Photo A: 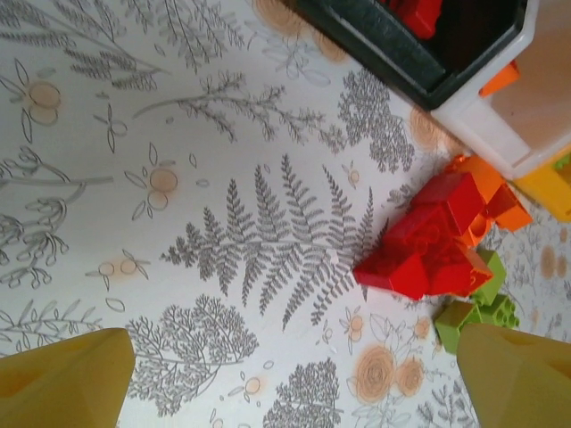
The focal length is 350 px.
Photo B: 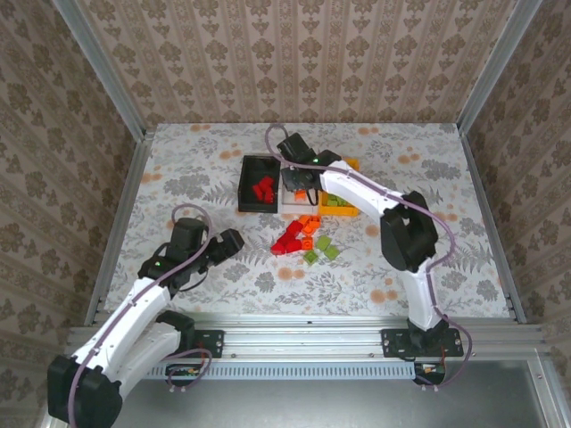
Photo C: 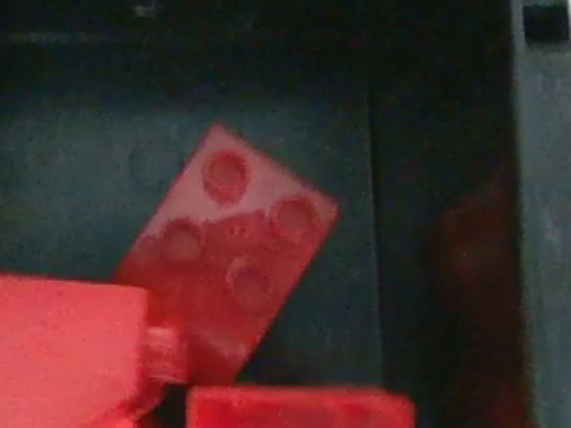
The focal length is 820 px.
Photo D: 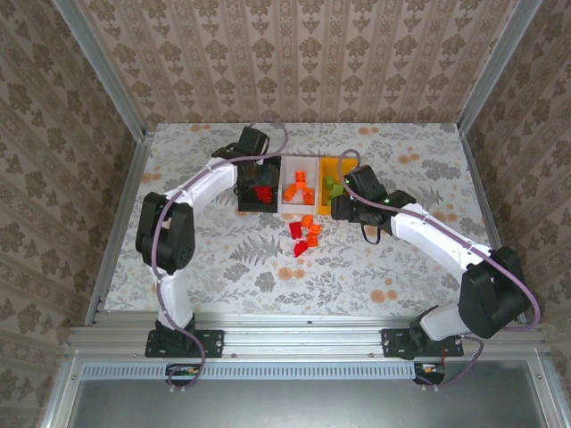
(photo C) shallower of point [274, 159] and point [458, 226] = point [458, 226]
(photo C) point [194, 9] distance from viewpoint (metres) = 0.171
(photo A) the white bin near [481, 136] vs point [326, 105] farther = white bin near [481, 136]
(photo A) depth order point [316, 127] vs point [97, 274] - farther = point [316, 127]
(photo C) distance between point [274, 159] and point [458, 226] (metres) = 0.057
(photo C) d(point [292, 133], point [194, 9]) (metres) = 0.034
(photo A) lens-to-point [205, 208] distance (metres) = 0.179
